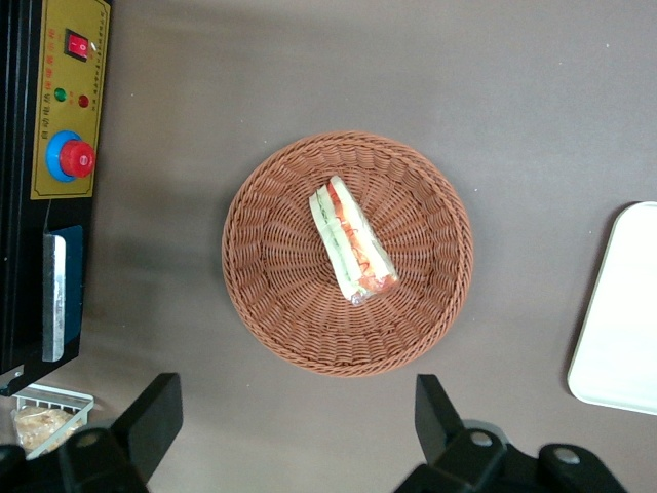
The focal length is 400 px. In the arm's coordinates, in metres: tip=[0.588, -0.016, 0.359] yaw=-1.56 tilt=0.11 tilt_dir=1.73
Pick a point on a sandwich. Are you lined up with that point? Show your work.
Sandwich: at (352, 245)
Going straight down, the gripper lands at: (345, 257)
Error right in the image ~ 0.007 m
Error up in the image ~ 0.012 m
Image right, in the arm's axes = (cos(yaw), sin(yaw)) = (cos(-1.56), sin(-1.56)) = (0.011, -1.000)
Image up, in the arm's axes = (-sin(yaw), cos(yaw)) = (1.000, 0.011)
Move = error right * image right + error up * image up = 0.007 * (0.011, -1.000) + 0.012 * (1.000, 0.011) = (0.012, -0.007) m
Goal = tip + move = (0.588, -0.016) + (0.012, -0.007) = (0.600, -0.023) m
Distance to move = sqrt(0.012**2 + (-0.007)**2) = 0.014 m
Lined up (within 0.02 m)? 0.014 < 0.02, so yes
